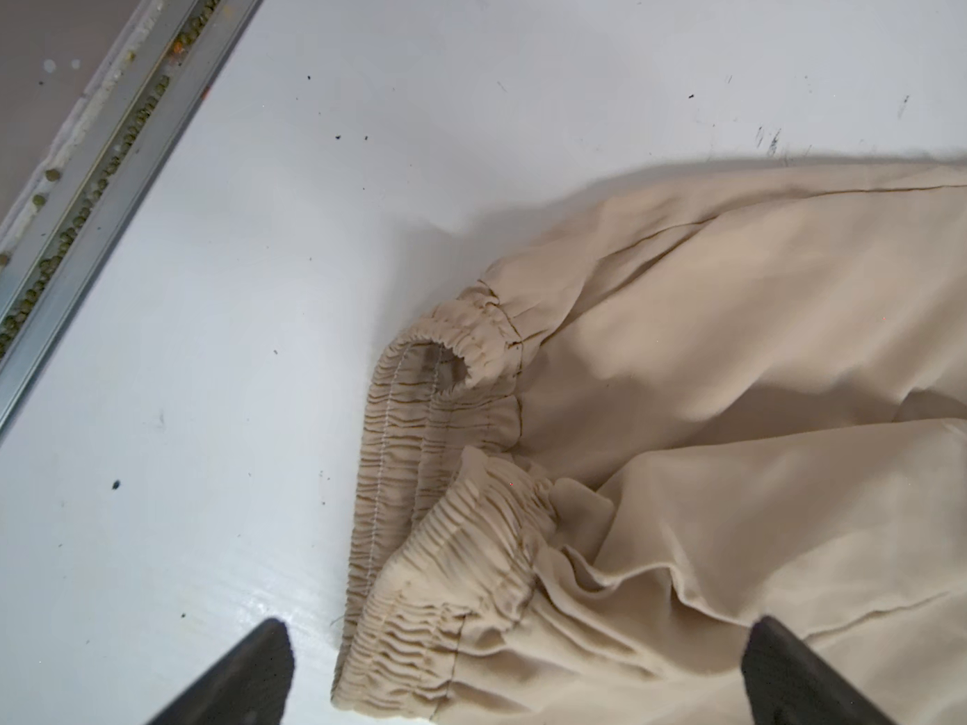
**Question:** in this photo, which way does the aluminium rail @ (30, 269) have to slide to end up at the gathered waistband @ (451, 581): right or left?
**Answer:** right

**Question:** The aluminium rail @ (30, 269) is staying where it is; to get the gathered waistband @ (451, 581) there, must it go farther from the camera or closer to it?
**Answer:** farther

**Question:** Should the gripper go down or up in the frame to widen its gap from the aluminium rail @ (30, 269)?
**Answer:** down

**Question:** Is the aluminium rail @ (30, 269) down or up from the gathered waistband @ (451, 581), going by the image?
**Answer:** up

